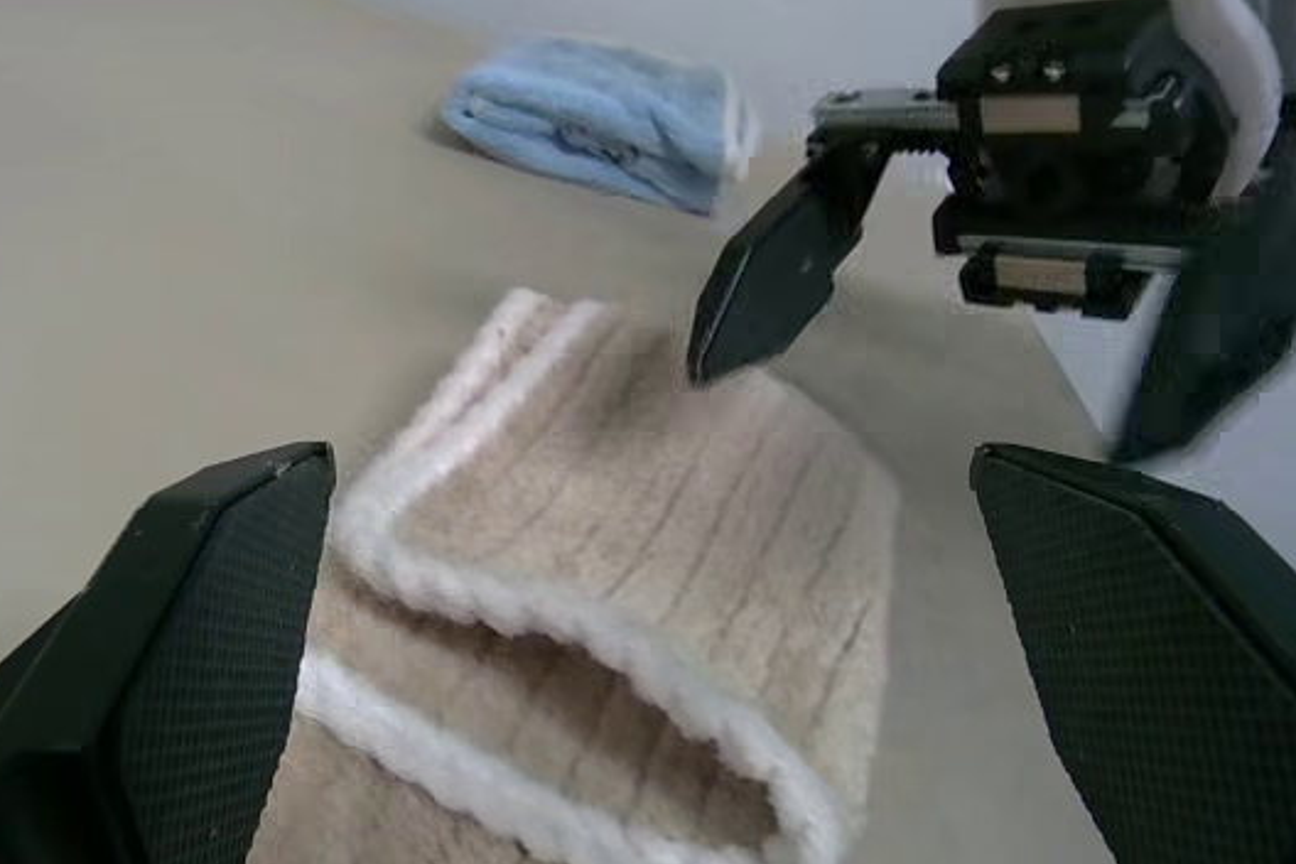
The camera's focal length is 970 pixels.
The longest measurement of the towel at (654,128) is around 14.5 centimetres.
